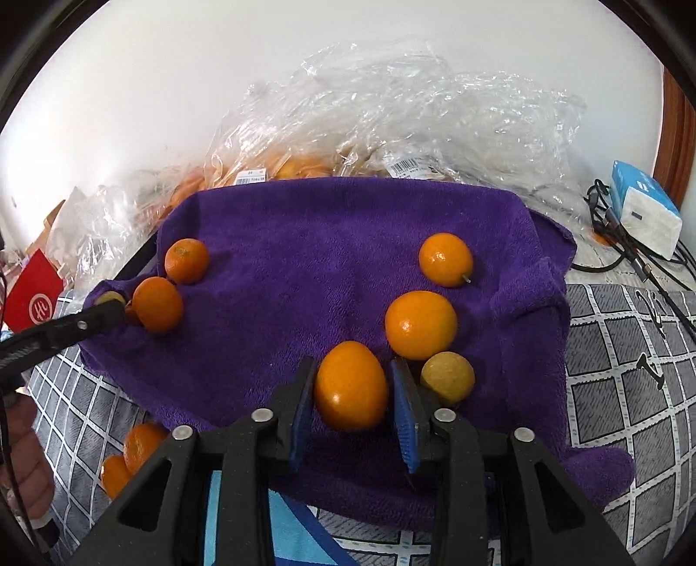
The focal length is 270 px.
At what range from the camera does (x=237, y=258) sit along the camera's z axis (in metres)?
0.207

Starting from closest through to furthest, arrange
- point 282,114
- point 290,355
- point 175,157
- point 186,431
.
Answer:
point 186,431, point 290,355, point 282,114, point 175,157

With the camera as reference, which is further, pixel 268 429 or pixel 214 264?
pixel 214 264

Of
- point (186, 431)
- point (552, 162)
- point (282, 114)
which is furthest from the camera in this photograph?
point (282, 114)

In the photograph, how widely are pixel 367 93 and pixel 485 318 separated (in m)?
0.268

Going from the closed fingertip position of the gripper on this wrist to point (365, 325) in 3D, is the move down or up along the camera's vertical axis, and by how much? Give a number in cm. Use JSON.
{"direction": "up", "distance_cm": 2.1}

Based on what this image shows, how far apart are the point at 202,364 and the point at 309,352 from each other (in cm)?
7.1

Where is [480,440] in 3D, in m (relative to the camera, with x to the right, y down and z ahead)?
(0.038, 0.043, 0.065)

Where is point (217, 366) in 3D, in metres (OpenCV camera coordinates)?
(-0.080, 0.041, 0.141)

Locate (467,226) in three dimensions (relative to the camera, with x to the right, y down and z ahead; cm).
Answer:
(8.4, -5.1, 17.9)

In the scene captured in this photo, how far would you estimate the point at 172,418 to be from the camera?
3.41 inches

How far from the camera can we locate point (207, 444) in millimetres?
62

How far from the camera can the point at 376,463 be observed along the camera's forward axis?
0.097 metres

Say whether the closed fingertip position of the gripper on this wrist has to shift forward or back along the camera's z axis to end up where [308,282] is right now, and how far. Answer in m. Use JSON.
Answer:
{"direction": "forward", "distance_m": 0.045}

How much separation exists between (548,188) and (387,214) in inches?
7.26

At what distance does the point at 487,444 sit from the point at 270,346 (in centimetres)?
12.0

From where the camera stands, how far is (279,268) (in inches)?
7.44

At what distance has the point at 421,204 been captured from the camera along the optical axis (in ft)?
0.627

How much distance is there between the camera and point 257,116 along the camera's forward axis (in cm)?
25.6

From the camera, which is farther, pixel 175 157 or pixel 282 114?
pixel 175 157

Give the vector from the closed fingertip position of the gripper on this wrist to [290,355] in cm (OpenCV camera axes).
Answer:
(-3.5, -0.5, 1.1)

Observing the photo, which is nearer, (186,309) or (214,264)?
(186,309)

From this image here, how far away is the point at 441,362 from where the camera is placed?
0.105 metres

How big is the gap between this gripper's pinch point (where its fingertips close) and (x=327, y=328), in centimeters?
3.0

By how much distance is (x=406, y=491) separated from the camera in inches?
3.40

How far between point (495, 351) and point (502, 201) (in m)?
0.111

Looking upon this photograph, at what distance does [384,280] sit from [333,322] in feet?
0.140
